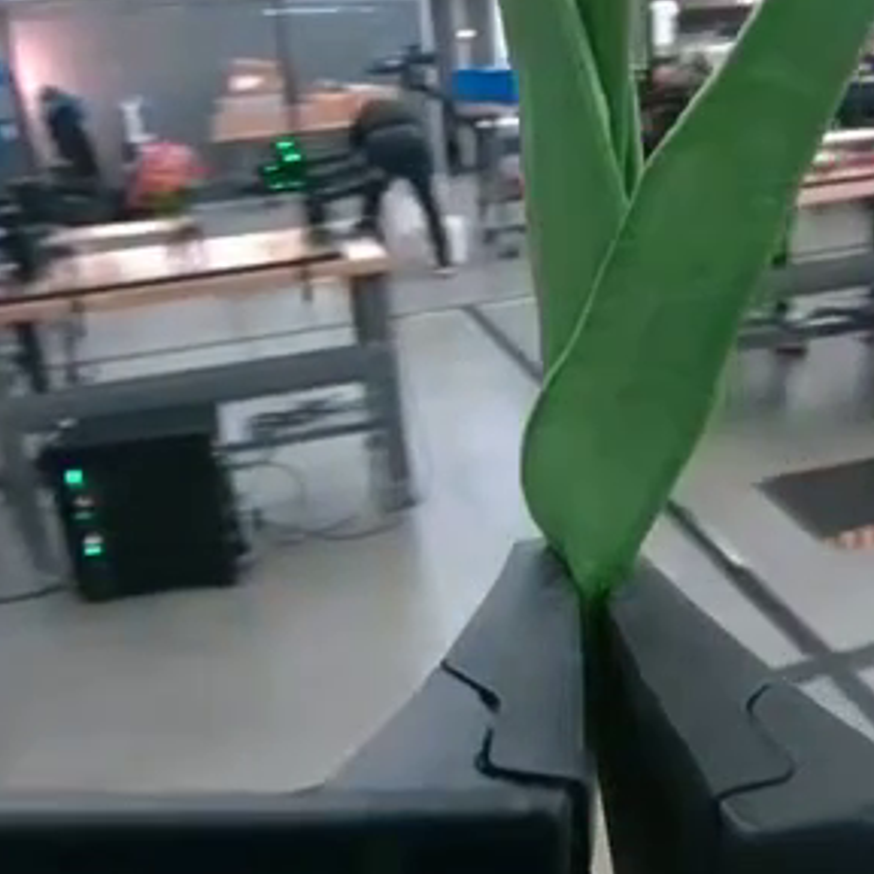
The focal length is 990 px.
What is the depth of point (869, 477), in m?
3.074
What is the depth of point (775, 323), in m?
3.764
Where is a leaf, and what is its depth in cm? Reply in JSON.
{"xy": [626, 402], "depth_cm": 8.7}
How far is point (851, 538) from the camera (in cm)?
275.5
